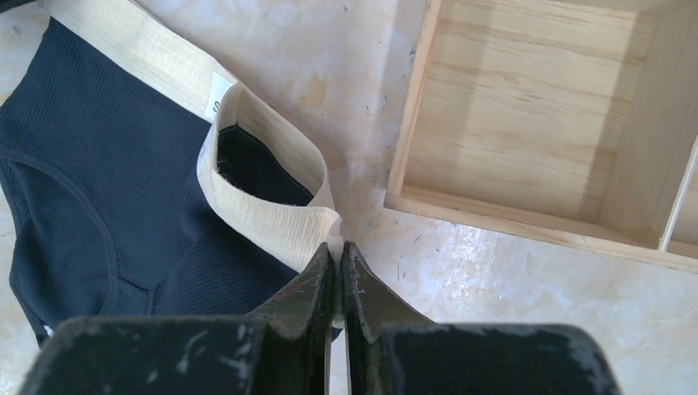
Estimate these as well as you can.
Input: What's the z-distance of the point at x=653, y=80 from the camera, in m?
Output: Somewhere near 0.165m.
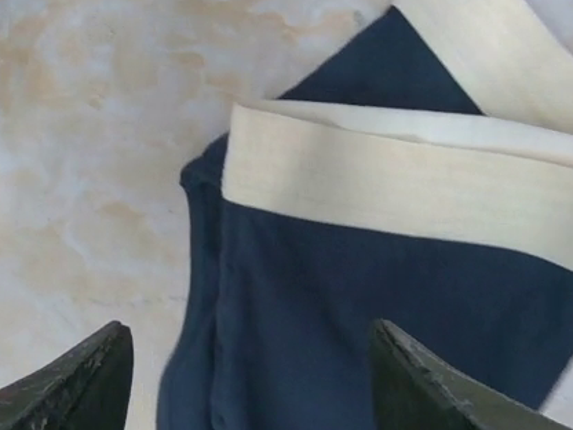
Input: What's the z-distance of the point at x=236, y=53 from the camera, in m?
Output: Somewhere near 0.243m.
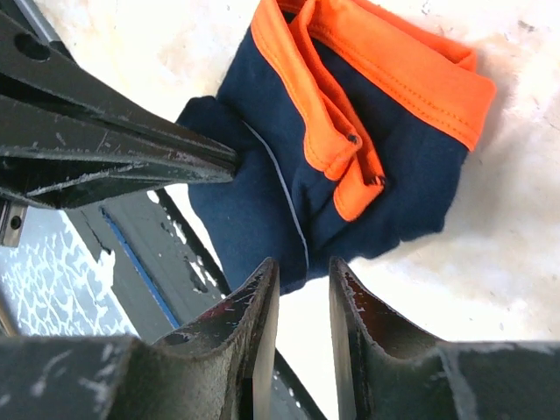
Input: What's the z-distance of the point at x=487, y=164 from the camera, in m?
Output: Somewhere near 0.127m.
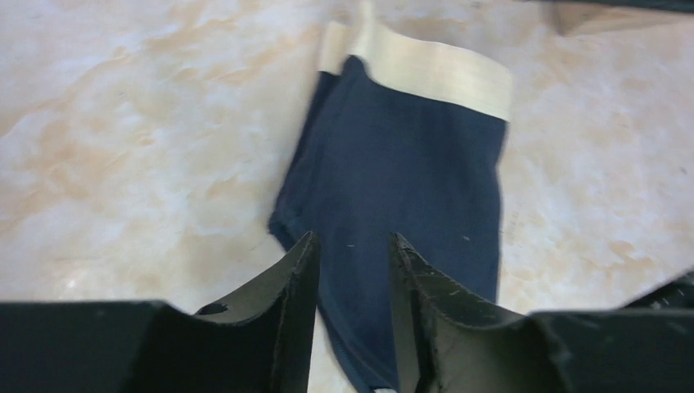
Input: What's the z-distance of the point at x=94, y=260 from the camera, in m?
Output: Somewhere near 0.188m.
